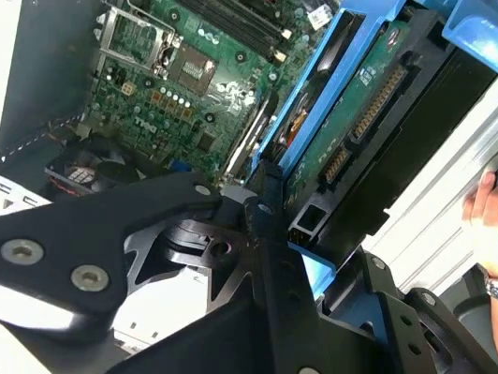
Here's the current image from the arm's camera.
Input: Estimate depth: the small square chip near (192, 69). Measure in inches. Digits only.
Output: 15
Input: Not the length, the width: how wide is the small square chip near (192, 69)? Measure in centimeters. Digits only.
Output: 4
